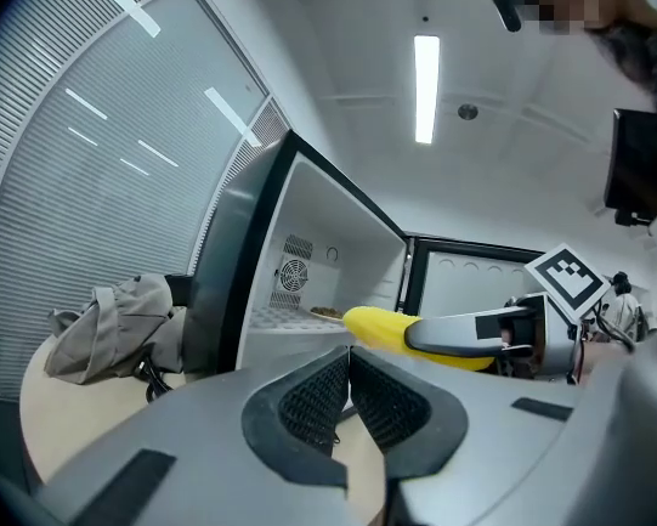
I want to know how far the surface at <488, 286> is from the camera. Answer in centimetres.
33.2 centimetres

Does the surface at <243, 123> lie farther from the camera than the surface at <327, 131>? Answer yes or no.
no

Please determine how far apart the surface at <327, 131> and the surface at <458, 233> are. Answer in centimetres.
234.6 centimetres

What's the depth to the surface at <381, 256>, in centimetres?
49.4 centimetres

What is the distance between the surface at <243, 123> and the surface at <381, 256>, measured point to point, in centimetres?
138.2 centimetres

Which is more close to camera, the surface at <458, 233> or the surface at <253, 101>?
the surface at <253, 101>

